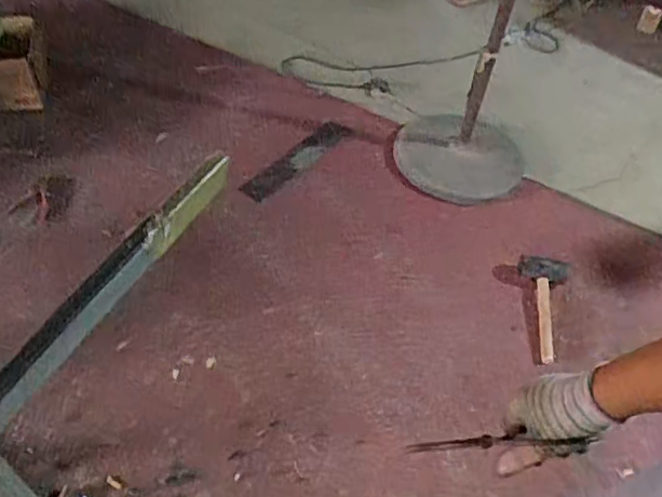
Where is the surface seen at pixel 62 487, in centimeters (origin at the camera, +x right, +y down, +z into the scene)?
(-55.0, 48.9, 126.7)

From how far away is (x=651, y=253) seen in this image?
6.150 ft

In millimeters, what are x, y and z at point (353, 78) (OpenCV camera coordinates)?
(77, -583, 2145)

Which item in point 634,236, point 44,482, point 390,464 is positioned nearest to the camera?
point 44,482

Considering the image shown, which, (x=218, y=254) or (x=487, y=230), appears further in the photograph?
(x=487, y=230)

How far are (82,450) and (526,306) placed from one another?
3.830ft

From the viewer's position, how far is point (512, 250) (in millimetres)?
1804

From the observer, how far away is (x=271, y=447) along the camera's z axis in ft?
4.615

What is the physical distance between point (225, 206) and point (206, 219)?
0.081m

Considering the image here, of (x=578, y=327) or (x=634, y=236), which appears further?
(x=634, y=236)

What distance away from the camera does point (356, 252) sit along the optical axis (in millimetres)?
1754

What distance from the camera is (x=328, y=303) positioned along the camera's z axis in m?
1.653

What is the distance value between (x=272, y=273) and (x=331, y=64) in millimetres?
848

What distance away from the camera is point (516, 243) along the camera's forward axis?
71.64 inches

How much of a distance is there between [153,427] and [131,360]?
167 millimetres

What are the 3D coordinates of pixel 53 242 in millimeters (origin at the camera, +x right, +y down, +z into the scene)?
(-722, -15, 1611)

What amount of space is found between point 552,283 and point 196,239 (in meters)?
0.982

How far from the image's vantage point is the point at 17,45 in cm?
173.6

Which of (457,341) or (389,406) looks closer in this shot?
(389,406)

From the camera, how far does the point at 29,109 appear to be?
1.922 meters

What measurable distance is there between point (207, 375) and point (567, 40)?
67.02 inches

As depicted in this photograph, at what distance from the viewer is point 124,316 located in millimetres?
1492

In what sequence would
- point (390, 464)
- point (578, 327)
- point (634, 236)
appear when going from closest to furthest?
1. point (390, 464)
2. point (578, 327)
3. point (634, 236)
